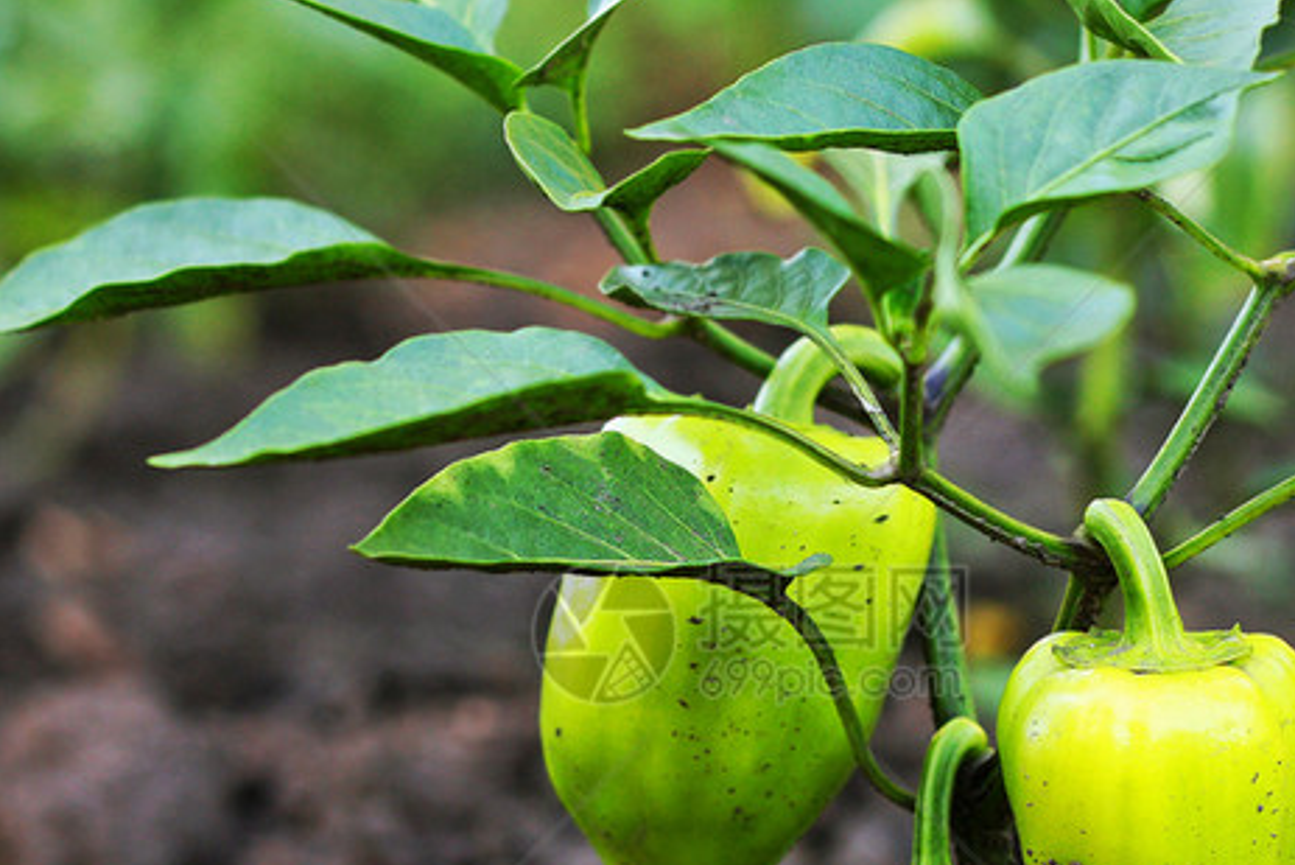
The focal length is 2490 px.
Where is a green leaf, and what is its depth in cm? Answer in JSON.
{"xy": [432, 396], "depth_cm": 41.5}
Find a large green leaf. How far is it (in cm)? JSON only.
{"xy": [180, 261], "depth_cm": 47.3}
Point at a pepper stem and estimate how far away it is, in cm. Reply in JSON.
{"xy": [941, 818], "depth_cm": 49.9}
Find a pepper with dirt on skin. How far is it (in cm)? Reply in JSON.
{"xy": [725, 664], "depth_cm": 49.8}
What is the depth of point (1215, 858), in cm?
45.2
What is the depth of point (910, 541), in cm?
50.1
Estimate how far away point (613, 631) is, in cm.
50.2
